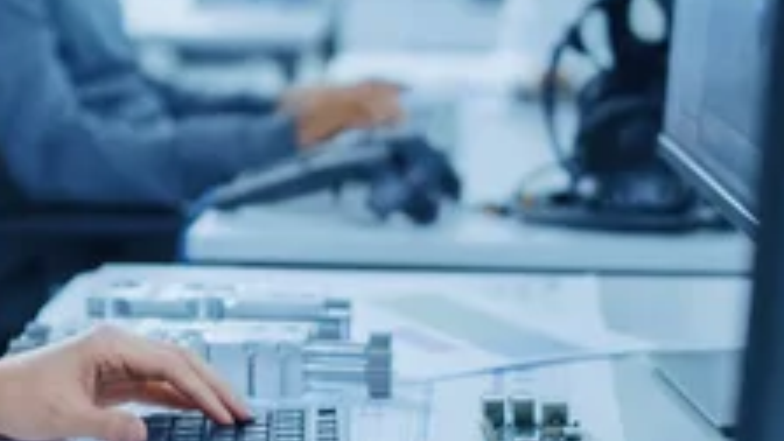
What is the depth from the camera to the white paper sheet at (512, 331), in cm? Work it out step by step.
Edges: (354, 297), (646, 347)
Actual size across the view ≈ 22.6 cm
Size in pixels = √((646 − 354)² + (347 − 297)²) = 296 px
Focal length ≈ 2240 px
Distance = focal length × actual size / size in pixels = 2240 × 22.6 / 296 = 171.0 cm
